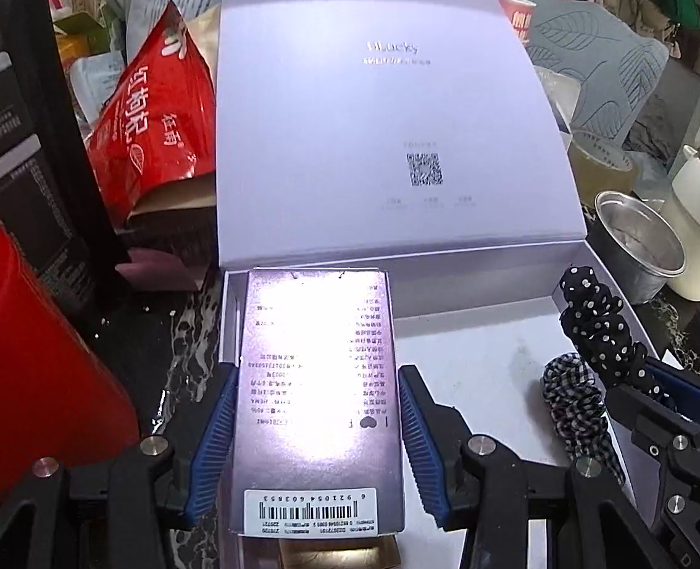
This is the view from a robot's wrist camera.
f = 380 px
Operator: Farther one, point (621, 287) or point (263, 257)?
Robot: point (621, 287)
Operator: Farther one, point (16, 354) or point (61, 193)?
Robot: point (61, 193)
Operator: Farther one, point (452, 463) or point (479, 413)?
Robot: point (479, 413)
